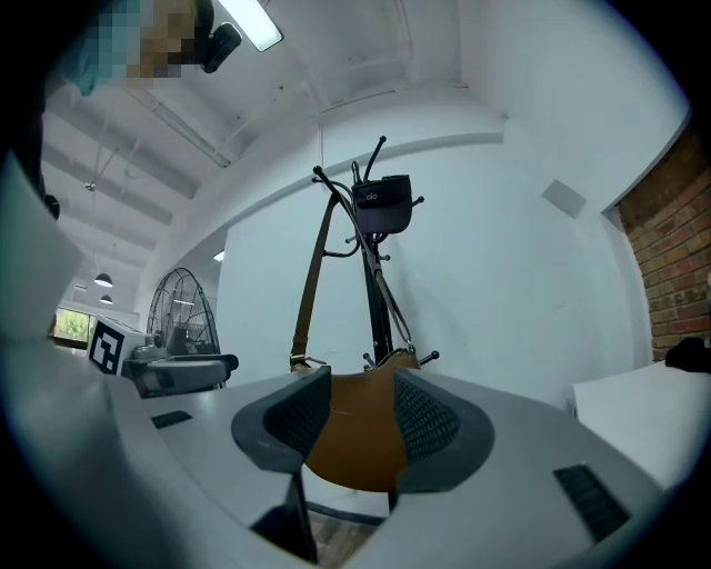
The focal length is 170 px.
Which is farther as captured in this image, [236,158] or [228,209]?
[236,158]

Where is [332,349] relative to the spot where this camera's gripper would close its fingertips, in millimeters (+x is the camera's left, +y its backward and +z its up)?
(107, -630, -242)

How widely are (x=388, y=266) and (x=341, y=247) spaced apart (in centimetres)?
26.3

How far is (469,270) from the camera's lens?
63.2 centimetres

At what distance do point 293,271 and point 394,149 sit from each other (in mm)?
968

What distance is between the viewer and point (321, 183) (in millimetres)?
1004

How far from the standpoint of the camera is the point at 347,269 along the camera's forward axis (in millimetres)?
804

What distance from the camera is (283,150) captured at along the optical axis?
1.232m

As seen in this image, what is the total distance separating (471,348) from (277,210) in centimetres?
139.1

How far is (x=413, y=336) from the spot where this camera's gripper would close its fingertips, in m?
0.610

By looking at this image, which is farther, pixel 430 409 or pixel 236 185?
pixel 236 185

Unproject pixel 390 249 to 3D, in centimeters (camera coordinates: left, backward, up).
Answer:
(-15.3, -76.0, 16.5)

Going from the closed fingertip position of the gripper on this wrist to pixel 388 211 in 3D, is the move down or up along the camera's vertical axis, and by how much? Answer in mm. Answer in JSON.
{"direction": "up", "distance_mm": 219}

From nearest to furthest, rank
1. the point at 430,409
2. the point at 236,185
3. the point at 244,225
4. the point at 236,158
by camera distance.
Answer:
the point at 430,409
the point at 244,225
the point at 236,185
the point at 236,158

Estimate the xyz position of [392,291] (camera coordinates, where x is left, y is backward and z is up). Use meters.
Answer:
(-0.152, -0.714, -0.028)

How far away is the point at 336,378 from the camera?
0.270 metres

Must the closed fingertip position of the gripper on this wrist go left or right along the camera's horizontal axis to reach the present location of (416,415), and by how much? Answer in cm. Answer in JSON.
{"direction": "right", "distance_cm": 3.9}

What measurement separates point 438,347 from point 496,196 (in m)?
0.800

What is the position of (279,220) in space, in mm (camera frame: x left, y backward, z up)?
(533, -1044, 441)

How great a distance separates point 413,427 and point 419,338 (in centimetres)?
61.9

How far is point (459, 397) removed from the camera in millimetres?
60

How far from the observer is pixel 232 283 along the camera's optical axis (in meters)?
1.067

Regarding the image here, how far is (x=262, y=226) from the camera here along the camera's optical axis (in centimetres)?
109.3

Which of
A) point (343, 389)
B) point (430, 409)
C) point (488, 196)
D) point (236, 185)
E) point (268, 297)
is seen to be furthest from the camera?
point (236, 185)

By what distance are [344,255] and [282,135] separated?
1.888 m

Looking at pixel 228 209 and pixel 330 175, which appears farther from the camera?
pixel 228 209

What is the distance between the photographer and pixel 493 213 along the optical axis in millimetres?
641
